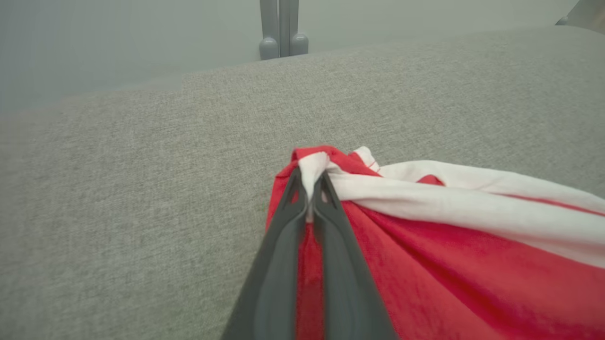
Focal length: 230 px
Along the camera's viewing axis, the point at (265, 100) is 17 cm out.
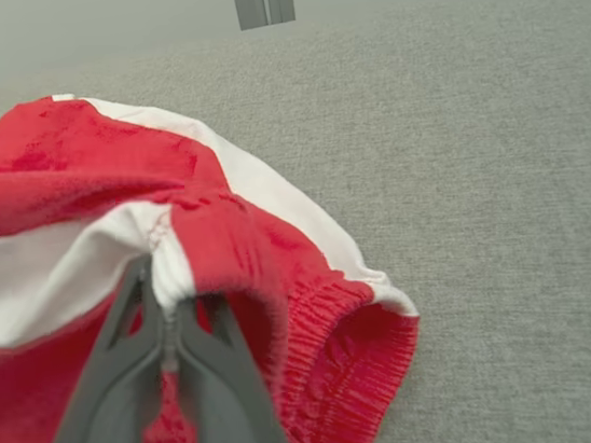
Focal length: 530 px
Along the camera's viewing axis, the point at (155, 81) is 37 cm out.
